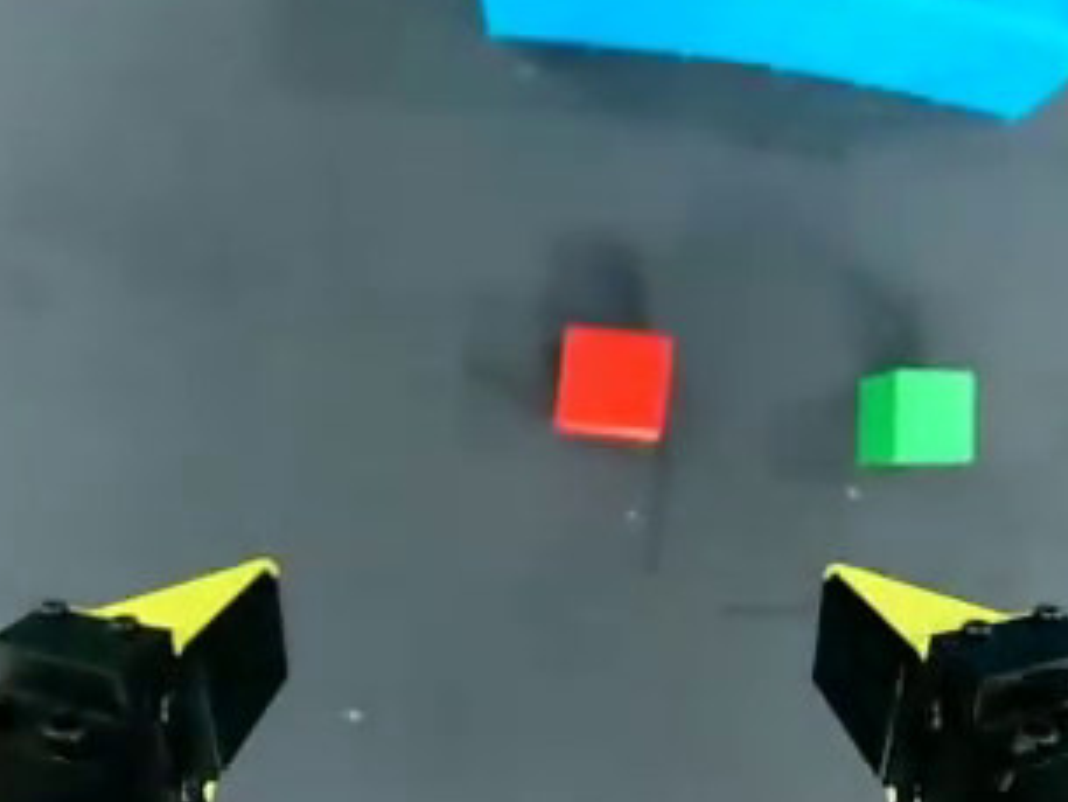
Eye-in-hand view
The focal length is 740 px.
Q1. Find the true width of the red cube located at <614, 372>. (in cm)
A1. 3.1 centimeters

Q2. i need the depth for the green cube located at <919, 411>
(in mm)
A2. 211 millimeters

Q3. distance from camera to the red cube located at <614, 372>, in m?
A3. 0.211 meters

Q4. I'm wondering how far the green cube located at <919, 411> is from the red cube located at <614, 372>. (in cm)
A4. 9.9 centimeters

